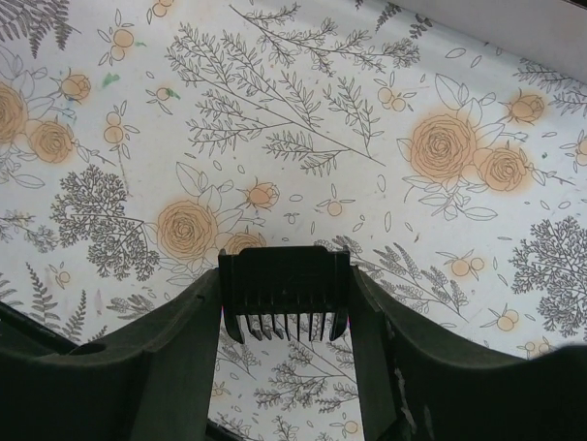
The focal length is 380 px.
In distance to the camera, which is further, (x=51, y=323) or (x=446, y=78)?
(x=51, y=323)

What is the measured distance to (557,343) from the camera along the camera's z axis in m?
0.245

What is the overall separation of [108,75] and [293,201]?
0.144 meters

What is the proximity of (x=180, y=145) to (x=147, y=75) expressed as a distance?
0.049 metres

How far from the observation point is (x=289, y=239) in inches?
9.72

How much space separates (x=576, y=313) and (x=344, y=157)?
18.1 cm

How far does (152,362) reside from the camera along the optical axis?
0.071 metres

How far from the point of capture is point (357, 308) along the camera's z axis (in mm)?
132

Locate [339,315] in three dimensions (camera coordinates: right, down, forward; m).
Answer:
(0.018, 0.038, 0.150)

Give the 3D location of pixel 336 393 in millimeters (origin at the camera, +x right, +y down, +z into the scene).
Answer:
(29, 117, 253)

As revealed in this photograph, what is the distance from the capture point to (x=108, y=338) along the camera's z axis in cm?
8.1

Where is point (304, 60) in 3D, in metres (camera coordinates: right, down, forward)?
(0.007, -0.100, 0.239)

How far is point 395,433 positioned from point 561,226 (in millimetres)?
218

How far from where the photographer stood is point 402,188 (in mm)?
242

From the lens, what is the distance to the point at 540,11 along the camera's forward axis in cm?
18.9

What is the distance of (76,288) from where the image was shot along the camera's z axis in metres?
0.255

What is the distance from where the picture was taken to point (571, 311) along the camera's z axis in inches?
9.57

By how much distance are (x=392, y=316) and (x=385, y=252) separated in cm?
15.4

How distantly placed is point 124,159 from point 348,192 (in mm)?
147
